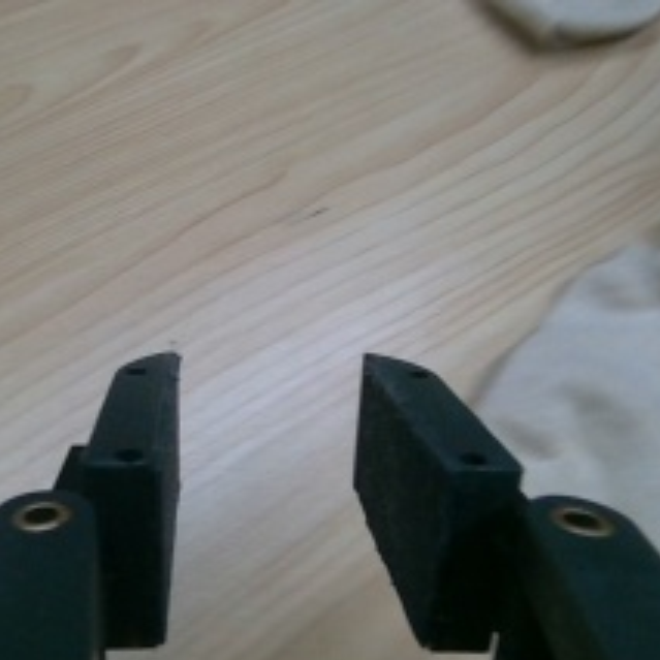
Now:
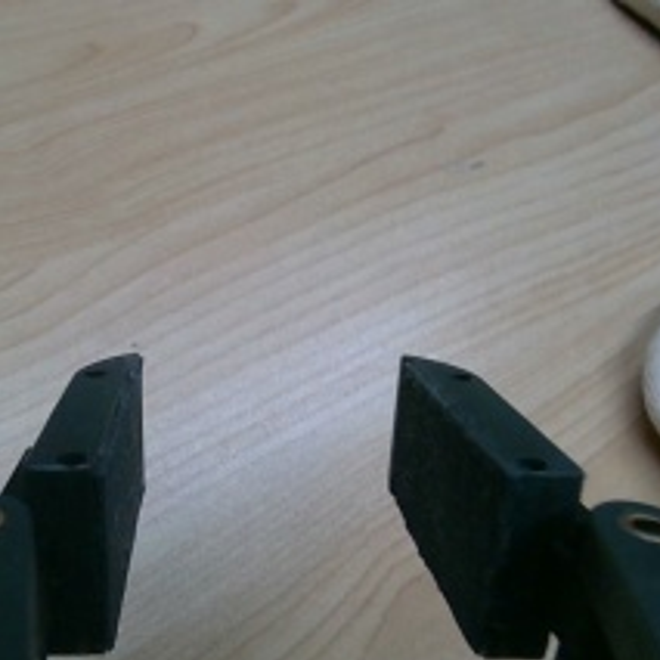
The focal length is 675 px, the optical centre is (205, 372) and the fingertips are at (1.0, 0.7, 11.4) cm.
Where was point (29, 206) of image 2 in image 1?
out of view
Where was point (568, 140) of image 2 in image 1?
[420, 172]
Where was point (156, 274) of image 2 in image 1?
out of view
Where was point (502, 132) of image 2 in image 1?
[348, 170]
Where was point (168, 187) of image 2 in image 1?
out of view
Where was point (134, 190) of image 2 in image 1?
out of view
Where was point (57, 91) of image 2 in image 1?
out of view
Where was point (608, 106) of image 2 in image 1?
[467, 125]
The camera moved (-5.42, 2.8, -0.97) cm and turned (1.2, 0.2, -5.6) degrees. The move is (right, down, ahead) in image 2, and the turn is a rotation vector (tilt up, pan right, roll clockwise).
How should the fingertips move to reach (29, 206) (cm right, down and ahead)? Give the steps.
In image 1: out of view, so can't triangulate
Depth: about 20.1 cm
Right of the camera = (x - centre x) * depth / focal length = (29 - 205) * 20.1 / 675 = -5.2 cm
Down from the camera = (y - centre y) * depth / focal length = (206 - 372) * 20.1 / 675 = -4.9 cm
Offset = (right, down, depth) - fingertips = (-5.2, -4.9, 20.1) - (1.0, 0.7, 11.4) = (-6.2, -5.6, 8.7) cm
Would the fingertips close on that exact spot? no
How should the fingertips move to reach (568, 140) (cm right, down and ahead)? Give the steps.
In image 1: (420, 172)
Lens distortion: small
Corrected for the turn = (420, 172) rotated by (-1.2, -0.2, 5.6) degrees = (434, 209)
Shift in x = 434 - 568 = -134 px
Pixels from centre = 434 - 205 = 229 px
Depth = (focal length * move right - pixels from centre * move ahead) / shift = (675 * (-5.42) - 229 * (-0.97)) / (-134) = (-3658.5 - (-222.13)) / (-134) = -3436.37 / (-134) = 25.6 cm
Right of the camera: about 13.9 cm
Down from the camera: about -8.9 cm
Offset = (right, down, depth) - fingertips = (13.9, -8.9, 25.6) - (1.0, 0.7, 11.4) = (12.9, -9.6, 14.2) cm
Would the fingertips close on that exact spot? no
